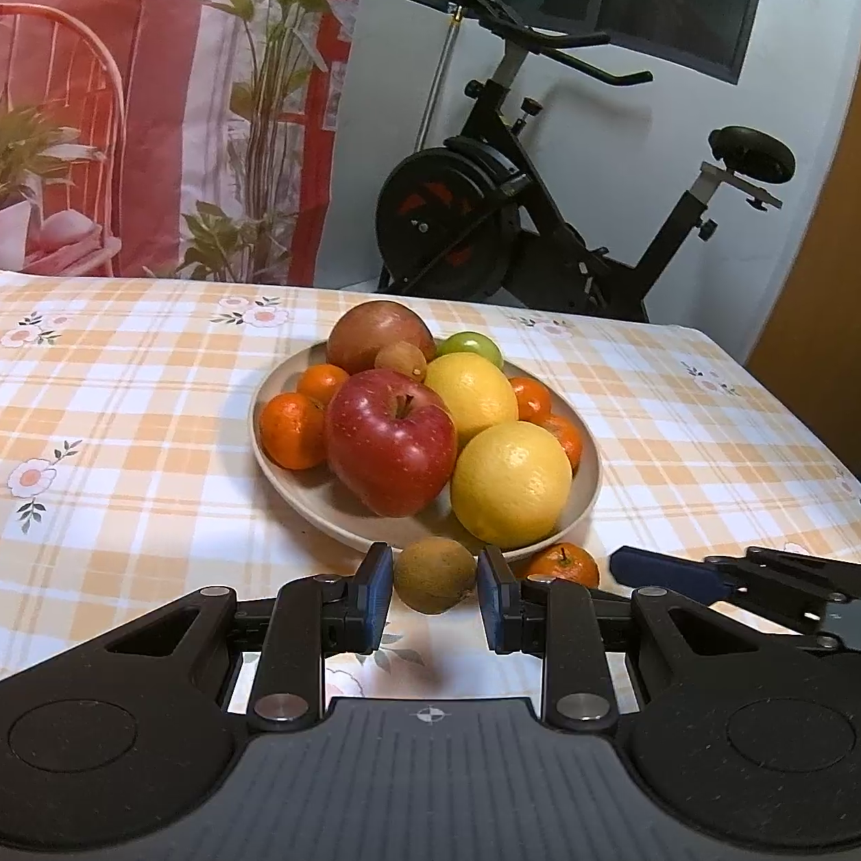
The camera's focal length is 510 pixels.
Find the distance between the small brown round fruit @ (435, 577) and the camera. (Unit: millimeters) 147 millimeters
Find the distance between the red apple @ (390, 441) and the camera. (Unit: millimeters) 215 millimeters
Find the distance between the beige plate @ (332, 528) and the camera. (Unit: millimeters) 204 millimeters
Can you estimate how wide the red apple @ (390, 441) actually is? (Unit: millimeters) 65 millimeters
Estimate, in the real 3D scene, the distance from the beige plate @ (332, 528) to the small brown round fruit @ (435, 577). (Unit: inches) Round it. 3 inches
